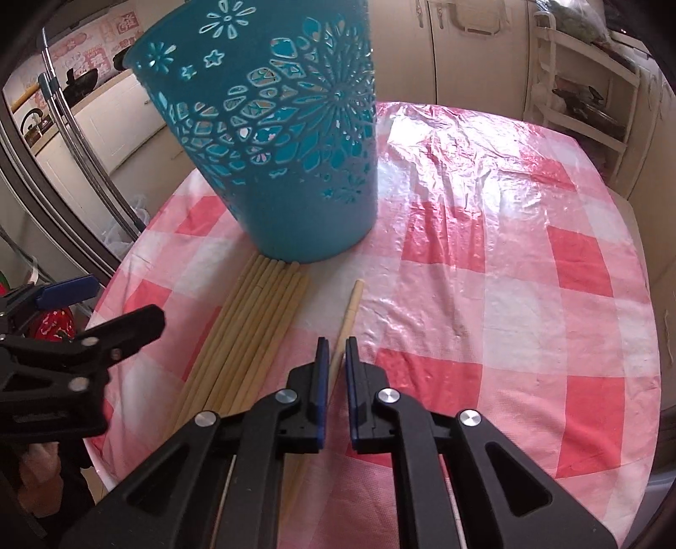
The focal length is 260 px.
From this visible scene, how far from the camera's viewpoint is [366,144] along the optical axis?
0.393ft

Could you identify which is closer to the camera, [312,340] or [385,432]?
[385,432]

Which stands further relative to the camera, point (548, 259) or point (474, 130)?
point (474, 130)

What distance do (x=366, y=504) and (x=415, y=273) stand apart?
0.127m

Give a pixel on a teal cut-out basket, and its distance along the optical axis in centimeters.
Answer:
[279,139], 9.2 centimeters

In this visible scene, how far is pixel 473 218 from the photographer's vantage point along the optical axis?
16.2cm

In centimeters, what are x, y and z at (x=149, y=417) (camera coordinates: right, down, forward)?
(-12.6, 9.0, 12.1)

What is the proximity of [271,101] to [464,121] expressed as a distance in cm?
27.9

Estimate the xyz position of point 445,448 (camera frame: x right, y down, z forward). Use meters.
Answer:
(0.034, 0.052, 0.064)

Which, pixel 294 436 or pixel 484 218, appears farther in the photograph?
pixel 484 218

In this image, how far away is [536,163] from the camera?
18.5 cm

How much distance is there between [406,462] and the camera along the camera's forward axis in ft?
0.169

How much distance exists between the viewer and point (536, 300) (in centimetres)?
12.0

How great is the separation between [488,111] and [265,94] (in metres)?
1.098

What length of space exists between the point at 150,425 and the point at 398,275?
19.0 centimetres

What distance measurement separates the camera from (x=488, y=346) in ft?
0.376

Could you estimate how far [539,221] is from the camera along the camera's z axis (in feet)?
0.490

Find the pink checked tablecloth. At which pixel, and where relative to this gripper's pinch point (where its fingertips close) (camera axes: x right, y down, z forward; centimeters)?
[486, 269], offset (8.8, -4.5, 1.0)

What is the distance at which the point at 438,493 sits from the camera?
4.1cm
